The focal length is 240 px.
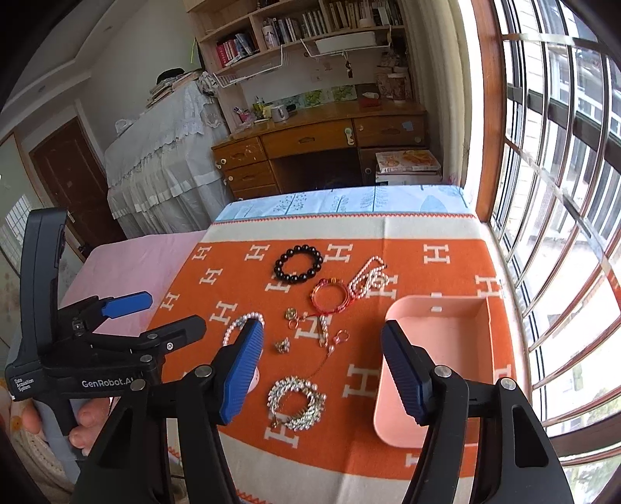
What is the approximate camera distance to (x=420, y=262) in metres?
0.368

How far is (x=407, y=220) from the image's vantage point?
17.53 inches

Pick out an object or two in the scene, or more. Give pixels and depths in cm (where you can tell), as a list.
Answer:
- tray (439, 361)
- barred window (551, 194)
- comb (297, 399): 26.8 cm
- wooden desk (311, 144): 109.3 cm

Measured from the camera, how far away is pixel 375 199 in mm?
523

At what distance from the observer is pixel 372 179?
3.808 feet

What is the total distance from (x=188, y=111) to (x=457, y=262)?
1.623 meters

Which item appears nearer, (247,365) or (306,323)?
(247,365)

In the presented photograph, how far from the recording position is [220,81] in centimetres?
104.7

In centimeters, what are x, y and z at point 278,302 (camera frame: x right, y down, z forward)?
(-6.9, 5.9, 38.4)

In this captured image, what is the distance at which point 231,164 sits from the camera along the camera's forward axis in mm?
1265

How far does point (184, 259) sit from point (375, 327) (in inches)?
29.22

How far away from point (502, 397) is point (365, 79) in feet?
5.533

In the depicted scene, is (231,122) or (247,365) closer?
(247,365)

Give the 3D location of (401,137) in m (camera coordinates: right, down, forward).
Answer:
(0.384, -0.614, 0.956)

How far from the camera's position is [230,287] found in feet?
1.430

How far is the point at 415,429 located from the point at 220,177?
161.7 centimetres

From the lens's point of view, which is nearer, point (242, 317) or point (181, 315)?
point (242, 317)

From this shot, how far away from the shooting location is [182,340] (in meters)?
0.131
